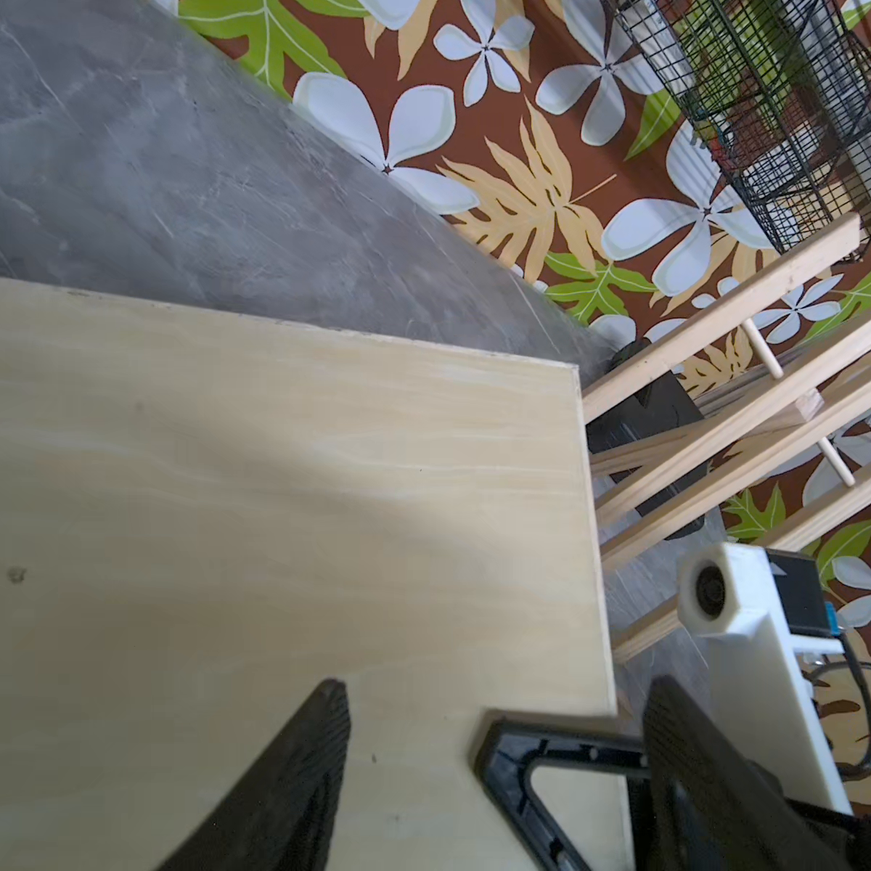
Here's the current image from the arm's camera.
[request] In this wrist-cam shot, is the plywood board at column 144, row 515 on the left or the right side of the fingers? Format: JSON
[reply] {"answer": "left"}
